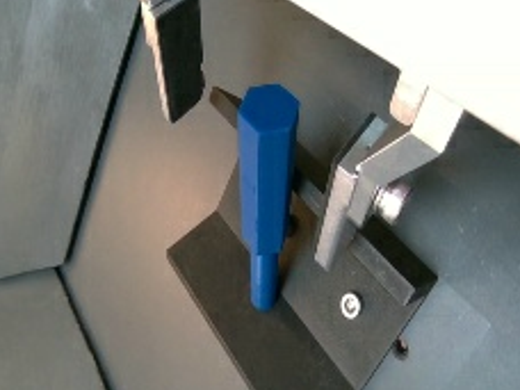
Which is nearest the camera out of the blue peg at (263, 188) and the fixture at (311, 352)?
the blue peg
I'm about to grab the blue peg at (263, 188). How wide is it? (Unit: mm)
about 20mm
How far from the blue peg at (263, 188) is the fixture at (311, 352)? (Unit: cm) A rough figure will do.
about 9cm
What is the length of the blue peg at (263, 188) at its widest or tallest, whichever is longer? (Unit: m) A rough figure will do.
about 0.10m
